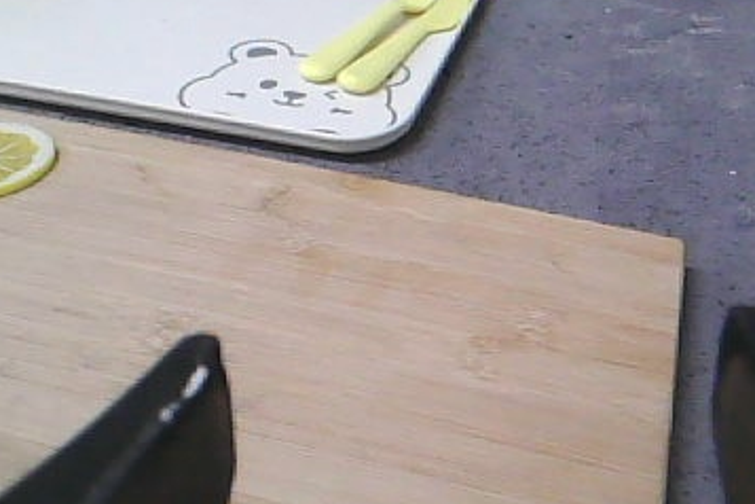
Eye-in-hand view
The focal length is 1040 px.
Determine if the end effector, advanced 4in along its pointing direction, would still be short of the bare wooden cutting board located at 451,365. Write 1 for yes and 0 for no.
1
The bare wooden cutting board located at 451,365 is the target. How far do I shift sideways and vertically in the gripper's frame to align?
left 0.3in, then down 5.4in
